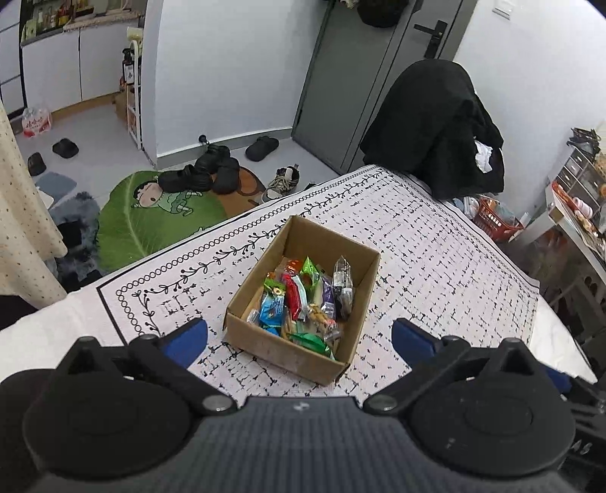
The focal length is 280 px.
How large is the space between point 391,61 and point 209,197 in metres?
1.090

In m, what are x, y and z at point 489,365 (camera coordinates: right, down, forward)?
(0.060, 0.036, 0.069)

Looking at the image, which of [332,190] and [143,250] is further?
[143,250]

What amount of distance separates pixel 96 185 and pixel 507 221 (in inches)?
67.63

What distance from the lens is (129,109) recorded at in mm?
1274

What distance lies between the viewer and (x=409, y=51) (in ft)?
3.231

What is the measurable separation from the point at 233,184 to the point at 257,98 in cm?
54.8

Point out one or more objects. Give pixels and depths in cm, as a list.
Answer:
- snacks [303, 303]: 38.2 cm
- box [273, 347]: 31.1 cm
- counter [435, 265]: 56.7 cm

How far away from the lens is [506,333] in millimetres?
471

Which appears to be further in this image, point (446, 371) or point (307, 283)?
point (307, 283)

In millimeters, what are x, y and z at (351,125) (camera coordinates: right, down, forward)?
(280, -697, 1415)

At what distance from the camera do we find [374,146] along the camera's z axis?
2.705ft

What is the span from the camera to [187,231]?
104.5 centimetres

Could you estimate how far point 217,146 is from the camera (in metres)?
1.352

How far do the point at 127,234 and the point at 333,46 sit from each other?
141.2cm

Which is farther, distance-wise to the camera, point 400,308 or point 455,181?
point 455,181

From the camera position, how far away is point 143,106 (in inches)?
43.78

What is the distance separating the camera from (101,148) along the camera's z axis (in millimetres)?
1272
